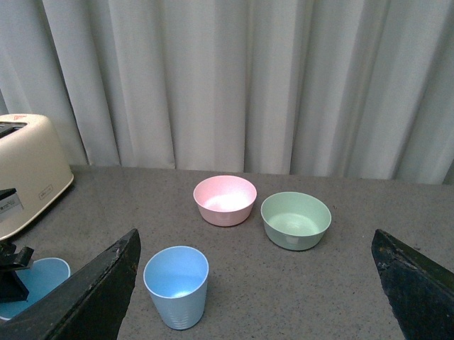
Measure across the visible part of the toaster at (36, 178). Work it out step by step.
True size: about 19.8 cm
Edges: (36, 115), (36, 215)
Size in the image = 215 - 115 = 100 px
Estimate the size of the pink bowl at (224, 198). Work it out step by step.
True size: about 11.3 cm
Edges: (195, 200), (254, 200)
Size in the image = 254 - 195 = 59 px
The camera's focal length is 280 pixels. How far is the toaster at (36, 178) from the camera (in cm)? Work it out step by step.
Distance = focal length * true size / size in the image = 280 * 19.8 / 100 = 55.4 cm
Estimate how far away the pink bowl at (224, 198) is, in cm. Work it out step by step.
Distance = focal length * true size / size in the image = 280 * 11.3 / 59 = 53.6 cm
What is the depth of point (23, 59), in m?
0.565
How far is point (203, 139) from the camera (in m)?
0.656
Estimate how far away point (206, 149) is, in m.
0.670
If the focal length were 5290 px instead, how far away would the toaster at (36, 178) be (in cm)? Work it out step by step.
Distance = focal length * true size / size in the image = 5290 * 19.8 / 100 = 1047.4 cm
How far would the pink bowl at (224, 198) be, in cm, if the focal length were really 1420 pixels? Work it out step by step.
Distance = focal length * true size / size in the image = 1420 * 11.3 / 59 = 272.0 cm
